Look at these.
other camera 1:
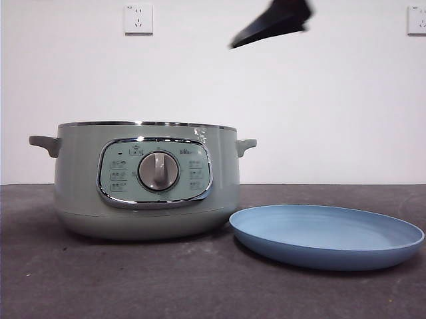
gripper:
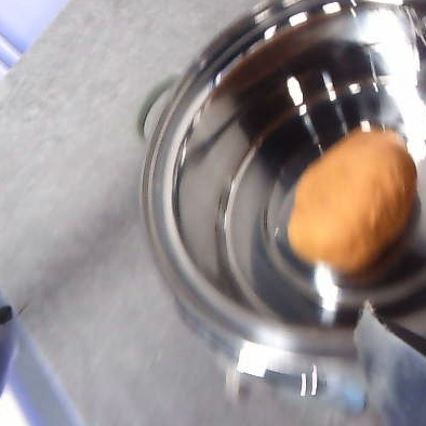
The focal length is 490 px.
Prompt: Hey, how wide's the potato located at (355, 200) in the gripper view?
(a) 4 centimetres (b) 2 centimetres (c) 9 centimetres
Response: c

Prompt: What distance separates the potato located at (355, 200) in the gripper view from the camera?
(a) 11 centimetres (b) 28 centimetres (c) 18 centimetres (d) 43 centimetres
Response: b

